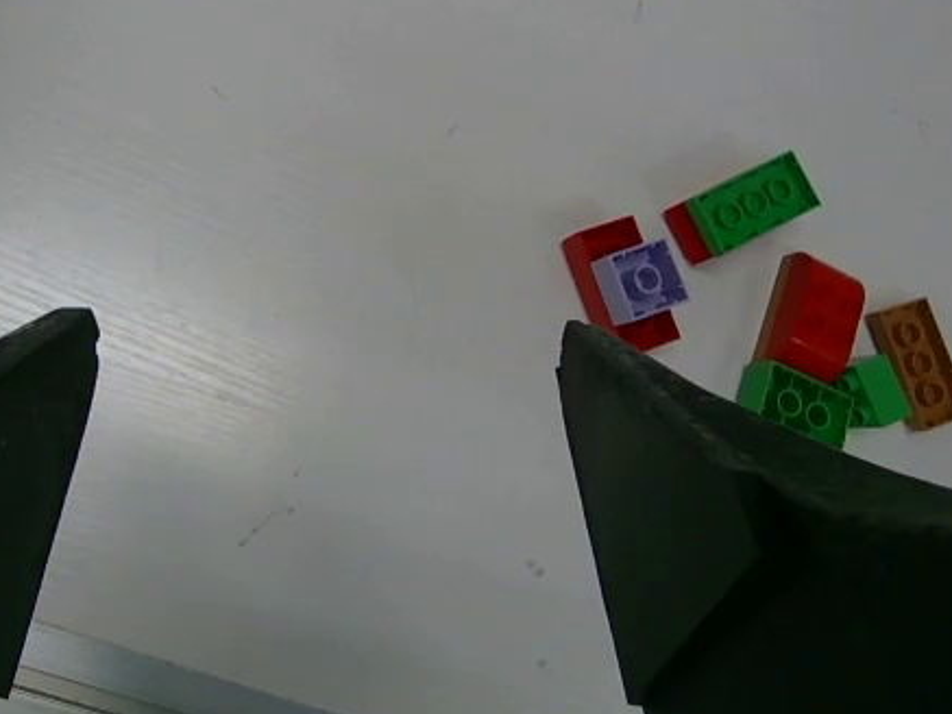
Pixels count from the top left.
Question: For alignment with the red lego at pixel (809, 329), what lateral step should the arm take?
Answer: For the red lego at pixel (809, 329): 22.4 centimeters to the right.

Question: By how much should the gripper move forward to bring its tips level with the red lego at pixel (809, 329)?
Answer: About 14.9 centimeters, forward only.

